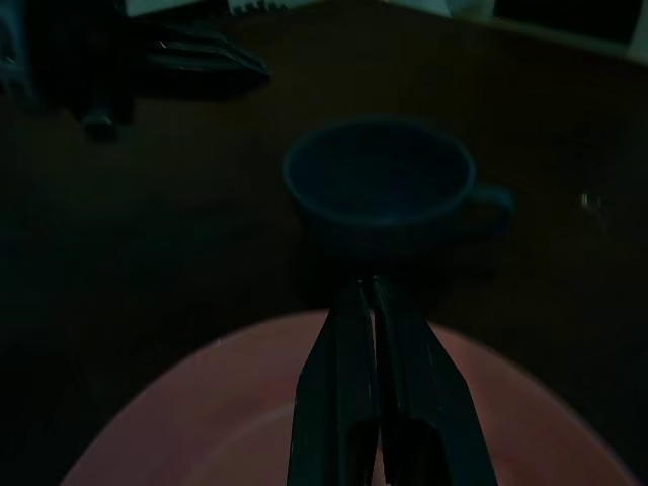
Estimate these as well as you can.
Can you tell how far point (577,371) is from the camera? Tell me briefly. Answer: 191 mm or so.
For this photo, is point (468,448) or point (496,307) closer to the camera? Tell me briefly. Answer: It's point (468,448).
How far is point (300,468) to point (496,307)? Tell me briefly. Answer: 186 mm or so.
